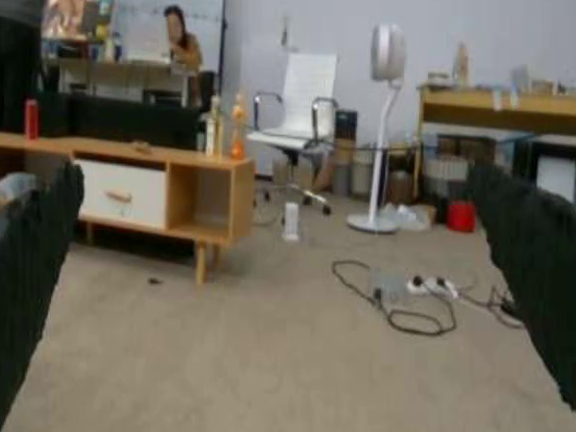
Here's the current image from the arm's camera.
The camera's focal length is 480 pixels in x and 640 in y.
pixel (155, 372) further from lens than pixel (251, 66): No.
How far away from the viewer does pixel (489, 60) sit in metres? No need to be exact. Approx. 4.4 m.
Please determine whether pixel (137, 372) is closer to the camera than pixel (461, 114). Yes.
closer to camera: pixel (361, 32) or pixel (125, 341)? Pixel (125, 341).
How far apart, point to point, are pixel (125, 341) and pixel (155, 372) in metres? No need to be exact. Approx. 0.2 m.
